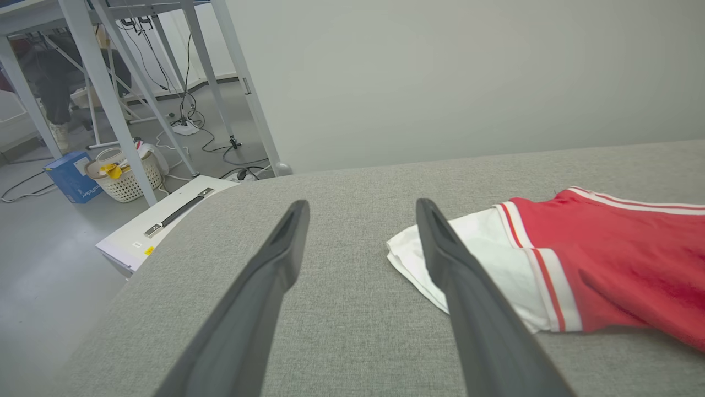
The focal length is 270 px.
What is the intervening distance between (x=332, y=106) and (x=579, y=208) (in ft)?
1.408

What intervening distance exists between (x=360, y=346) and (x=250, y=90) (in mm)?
520

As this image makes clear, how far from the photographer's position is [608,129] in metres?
0.480

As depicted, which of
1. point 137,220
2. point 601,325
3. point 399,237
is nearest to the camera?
point 601,325

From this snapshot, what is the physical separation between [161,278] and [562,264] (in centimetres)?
34.2

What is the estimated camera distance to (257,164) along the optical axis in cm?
112.3

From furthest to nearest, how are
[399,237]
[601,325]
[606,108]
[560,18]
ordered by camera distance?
1. [606,108]
2. [560,18]
3. [399,237]
4. [601,325]

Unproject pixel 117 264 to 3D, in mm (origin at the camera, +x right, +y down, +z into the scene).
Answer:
(-512, 166, 570)

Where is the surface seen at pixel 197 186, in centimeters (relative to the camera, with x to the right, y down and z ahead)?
(-42.7, -0.8, 74.2)

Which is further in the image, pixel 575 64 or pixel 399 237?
pixel 575 64

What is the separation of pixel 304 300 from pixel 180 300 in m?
0.116

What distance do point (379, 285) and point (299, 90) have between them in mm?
434

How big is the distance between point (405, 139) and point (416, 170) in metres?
0.235

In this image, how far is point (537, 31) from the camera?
0.410m

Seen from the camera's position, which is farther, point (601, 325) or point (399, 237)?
point (399, 237)

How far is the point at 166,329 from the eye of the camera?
8.23 inches

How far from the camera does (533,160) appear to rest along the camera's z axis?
31.8cm

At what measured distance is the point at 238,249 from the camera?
267 mm

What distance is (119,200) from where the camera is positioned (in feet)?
3.360

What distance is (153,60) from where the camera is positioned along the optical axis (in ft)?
6.144

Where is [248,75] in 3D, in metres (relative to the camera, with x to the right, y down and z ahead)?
(-0.200, -0.222, 0.521)

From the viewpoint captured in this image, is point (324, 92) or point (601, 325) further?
point (324, 92)

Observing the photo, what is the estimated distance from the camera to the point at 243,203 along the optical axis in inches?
13.36
